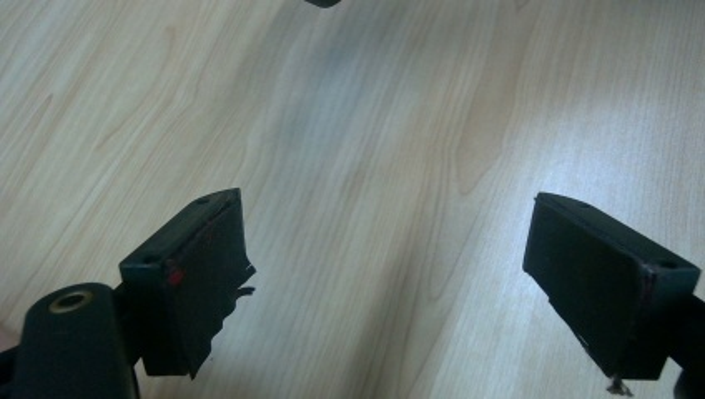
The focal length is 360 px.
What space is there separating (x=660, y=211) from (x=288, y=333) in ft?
0.650

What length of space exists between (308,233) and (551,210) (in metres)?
0.132

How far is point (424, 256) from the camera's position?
0.613 feet

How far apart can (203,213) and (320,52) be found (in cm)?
17.7

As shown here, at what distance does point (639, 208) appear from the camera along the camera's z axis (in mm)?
182

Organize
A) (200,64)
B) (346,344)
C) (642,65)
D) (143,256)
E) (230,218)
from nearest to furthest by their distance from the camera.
1. (143,256)
2. (230,218)
3. (346,344)
4. (642,65)
5. (200,64)

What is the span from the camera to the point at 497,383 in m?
0.167

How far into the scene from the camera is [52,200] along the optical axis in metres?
0.224

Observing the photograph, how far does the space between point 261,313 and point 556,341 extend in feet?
0.475

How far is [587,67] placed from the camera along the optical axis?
208 mm

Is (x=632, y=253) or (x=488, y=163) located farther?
(x=488, y=163)

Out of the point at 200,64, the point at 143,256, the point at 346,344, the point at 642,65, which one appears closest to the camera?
the point at 143,256

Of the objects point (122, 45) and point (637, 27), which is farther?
point (122, 45)

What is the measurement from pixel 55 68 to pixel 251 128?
0.162 metres

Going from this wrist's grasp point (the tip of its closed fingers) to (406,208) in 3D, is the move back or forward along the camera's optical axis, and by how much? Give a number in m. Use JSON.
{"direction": "forward", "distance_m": 0.082}

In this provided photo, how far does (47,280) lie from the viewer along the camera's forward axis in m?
0.208

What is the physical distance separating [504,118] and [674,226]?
3.86 inches

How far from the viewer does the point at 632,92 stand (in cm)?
20.0

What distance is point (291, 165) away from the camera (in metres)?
0.211

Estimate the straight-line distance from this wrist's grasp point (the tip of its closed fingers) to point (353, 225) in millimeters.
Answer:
84

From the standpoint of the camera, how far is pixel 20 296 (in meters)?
0.207

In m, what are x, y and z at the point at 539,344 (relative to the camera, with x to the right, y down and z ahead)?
(0.088, 0.069, 0.169)

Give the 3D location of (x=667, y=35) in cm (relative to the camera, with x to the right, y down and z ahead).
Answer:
(18.2, -9.5, 20.8)

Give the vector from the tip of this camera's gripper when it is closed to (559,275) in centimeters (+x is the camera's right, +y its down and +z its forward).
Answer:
(4.1, 1.1, -2.6)

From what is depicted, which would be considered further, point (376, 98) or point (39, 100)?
point (39, 100)

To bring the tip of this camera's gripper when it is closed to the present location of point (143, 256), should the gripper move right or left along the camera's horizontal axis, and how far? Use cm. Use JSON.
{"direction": "left", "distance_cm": 4.8}

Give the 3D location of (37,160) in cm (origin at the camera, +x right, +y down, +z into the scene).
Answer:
(-20.6, -2.6, 23.5)
